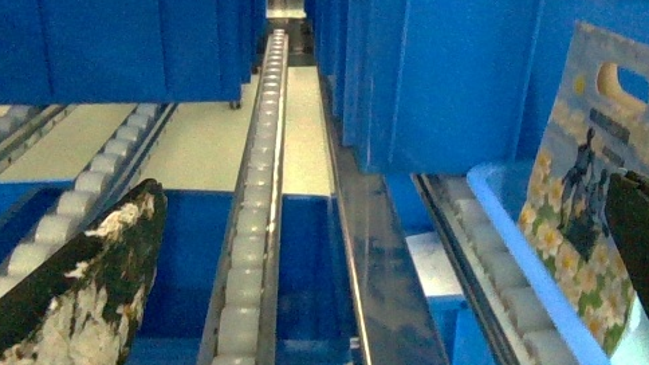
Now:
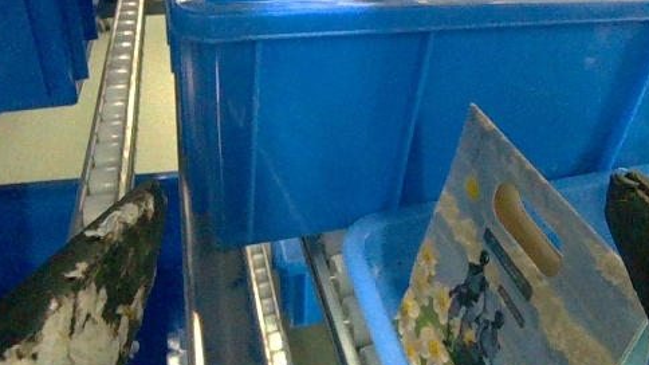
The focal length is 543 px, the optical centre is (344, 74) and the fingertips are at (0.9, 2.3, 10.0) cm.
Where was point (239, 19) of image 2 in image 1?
out of view
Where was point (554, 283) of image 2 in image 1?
[645, 115]
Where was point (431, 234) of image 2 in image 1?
[545, 141]
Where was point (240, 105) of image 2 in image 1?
[393, 32]
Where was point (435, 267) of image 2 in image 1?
[549, 166]
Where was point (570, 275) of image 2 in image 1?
out of view
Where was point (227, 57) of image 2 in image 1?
out of view
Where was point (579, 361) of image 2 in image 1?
out of view
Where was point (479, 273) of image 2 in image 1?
[586, 149]
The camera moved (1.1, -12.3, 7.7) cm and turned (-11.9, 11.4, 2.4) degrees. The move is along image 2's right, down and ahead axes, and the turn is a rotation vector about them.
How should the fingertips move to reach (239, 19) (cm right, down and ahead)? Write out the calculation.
Same point in image 1: out of view, so can't triangulate
Depth ≈ 26.0 cm
Right of the camera = (x - centre x) · depth / focal length = (239 - 344) · 26.0 / 543 = -5.0 cm
Down from the camera = (y - centre y) · depth / focal length = (19 - 74) · 26.0 / 543 = -2.6 cm
Offset = (right, down, depth) - fingertips = (-5.0, -2.6, 26.0) - (0.9, 2.3, 10.0) = (-5.9, -4.9, 16.0) cm
Between the fingers? no
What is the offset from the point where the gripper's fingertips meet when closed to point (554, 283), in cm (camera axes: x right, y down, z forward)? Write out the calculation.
Same point in image 1: (645, 115)
Lens distortion: small
With the camera's turn undone = (645, 115) rotated by (11.9, -11.4, -2.4) degrees = (517, -7)
Disparity in y = -7 - 283 = -290 px
Pixels from centre = -7 - 74 = -81 px
Depth = (focal length · move down - pixels from centre · move ahead) / disparity = (543 · (-12.3) - (-81) · 7.7) / (-290) = (-6678.9 - (-623.7)) / (-290) = -6055.2 / (-290) = 20.9 cm
Right of the camera = (x - centre x) · depth / focal length = (554 - 344) · 20.9 / 543 = 8.1 cm
Down from the camera = (y - centre y) · depth / focal length = (283 - 74) · 20.9 / 543 = 8.0 cm
Offset = (right, down, depth) - fingertips = (8.1, 8.0, 20.9) - (0.9, 2.3, 10.0) = (7.2, 5.7, 10.9) cm
Between the fingers? no
